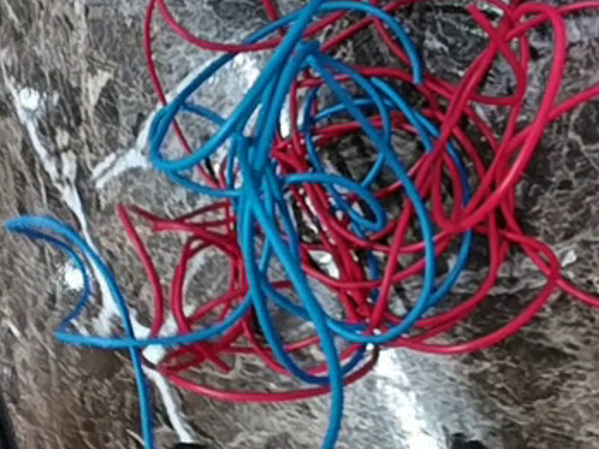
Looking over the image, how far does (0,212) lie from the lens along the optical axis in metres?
0.256

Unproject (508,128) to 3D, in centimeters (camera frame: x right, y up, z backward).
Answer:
(4.8, 2.2, -12.8)

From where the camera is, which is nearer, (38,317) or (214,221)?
(214,221)

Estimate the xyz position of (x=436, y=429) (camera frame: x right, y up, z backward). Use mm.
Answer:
(34, -52, -139)

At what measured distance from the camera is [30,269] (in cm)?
23.9

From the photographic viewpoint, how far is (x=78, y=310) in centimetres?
21.7

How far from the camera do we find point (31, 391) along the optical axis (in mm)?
236

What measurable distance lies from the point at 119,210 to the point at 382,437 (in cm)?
12.0

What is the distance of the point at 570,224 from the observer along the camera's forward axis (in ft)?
0.407

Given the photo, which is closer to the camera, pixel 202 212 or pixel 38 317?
pixel 202 212

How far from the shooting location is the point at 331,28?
0.527 feet

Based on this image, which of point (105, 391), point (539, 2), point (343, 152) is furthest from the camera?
point (105, 391)

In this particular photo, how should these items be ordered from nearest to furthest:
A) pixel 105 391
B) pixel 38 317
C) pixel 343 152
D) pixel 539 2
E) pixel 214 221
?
pixel 539 2 < pixel 343 152 < pixel 214 221 < pixel 105 391 < pixel 38 317

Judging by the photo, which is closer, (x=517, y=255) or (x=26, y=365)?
(x=517, y=255)

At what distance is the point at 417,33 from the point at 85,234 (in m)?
0.144

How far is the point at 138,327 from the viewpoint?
0.198 m

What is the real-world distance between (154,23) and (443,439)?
168 mm

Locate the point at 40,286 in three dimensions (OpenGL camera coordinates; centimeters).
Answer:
(-10.9, -2.8, -23.4)

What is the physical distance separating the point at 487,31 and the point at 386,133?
3.7cm

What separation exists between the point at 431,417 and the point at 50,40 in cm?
21.9

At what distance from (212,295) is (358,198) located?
60mm

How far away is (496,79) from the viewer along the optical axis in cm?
13.4

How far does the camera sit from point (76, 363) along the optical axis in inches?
8.59
